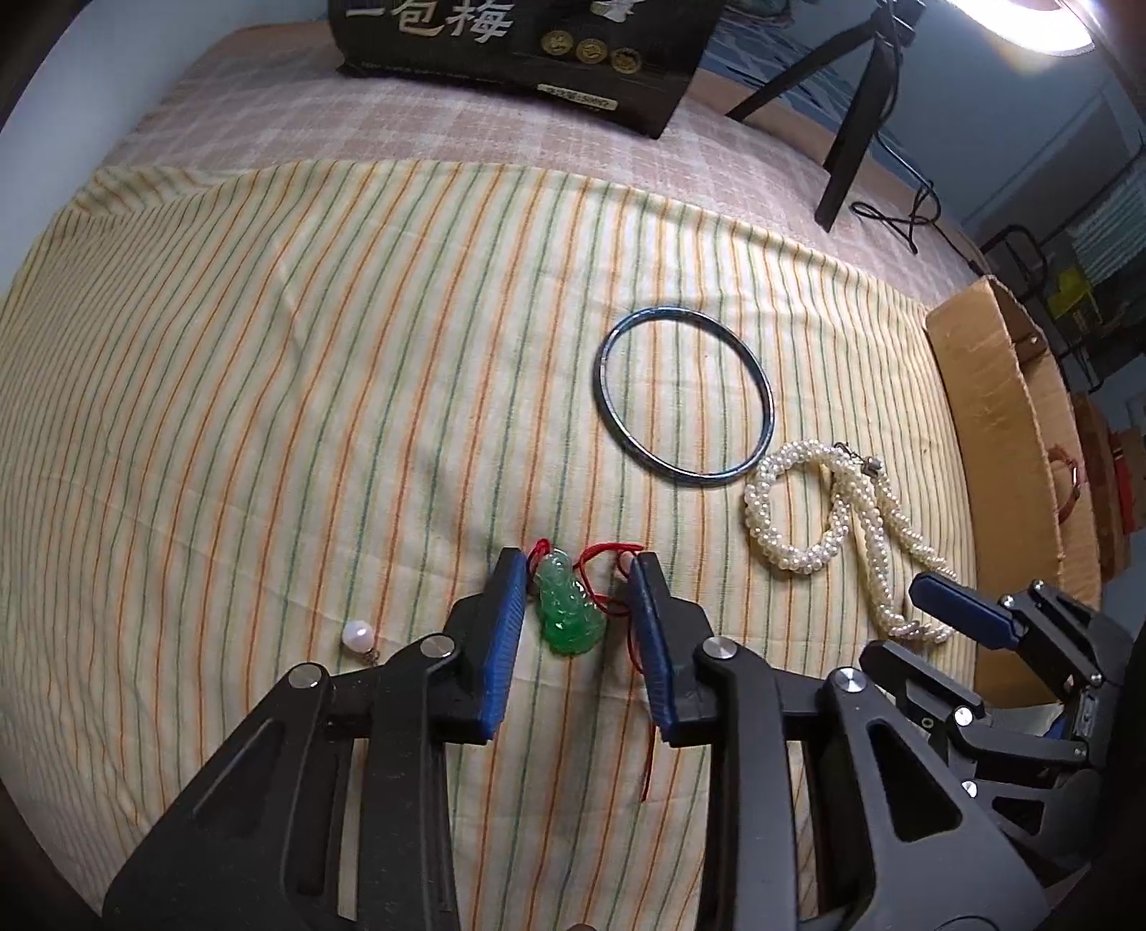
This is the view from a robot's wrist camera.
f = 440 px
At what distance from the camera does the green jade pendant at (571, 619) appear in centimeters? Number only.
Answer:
11.8
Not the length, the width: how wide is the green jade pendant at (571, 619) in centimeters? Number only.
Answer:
1.5
